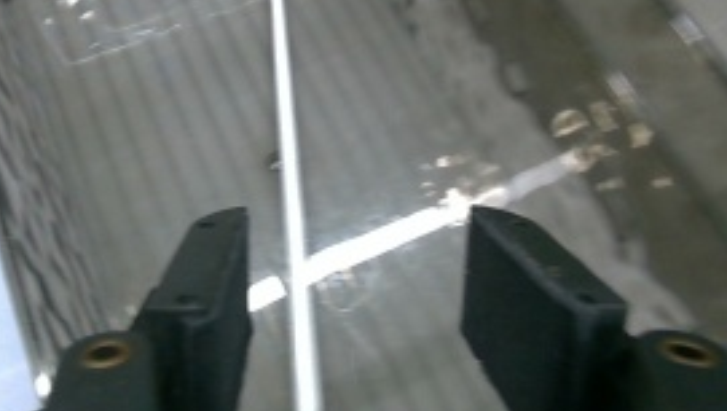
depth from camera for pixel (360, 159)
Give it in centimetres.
22.0 centimetres
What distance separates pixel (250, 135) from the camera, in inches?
8.6 inches
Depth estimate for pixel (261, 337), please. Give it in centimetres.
19.1 centimetres
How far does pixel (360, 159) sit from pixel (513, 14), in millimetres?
96 millimetres
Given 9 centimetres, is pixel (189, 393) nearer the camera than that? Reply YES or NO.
YES
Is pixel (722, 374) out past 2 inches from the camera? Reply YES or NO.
YES
